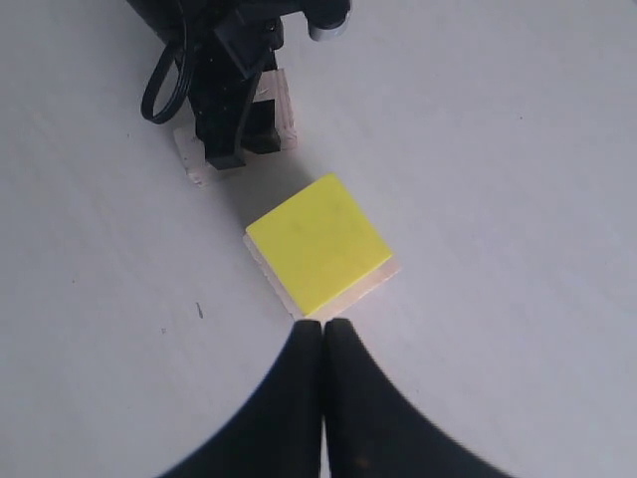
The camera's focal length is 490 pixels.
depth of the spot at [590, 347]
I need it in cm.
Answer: 39.9 centimetres
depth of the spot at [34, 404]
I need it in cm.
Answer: 39.4 centimetres
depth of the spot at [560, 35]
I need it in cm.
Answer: 45.7 centimetres
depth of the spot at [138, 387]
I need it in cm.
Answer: 39.6 centimetres
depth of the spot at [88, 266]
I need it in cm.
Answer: 41.6 centimetres
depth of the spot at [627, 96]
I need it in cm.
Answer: 44.6 centimetres
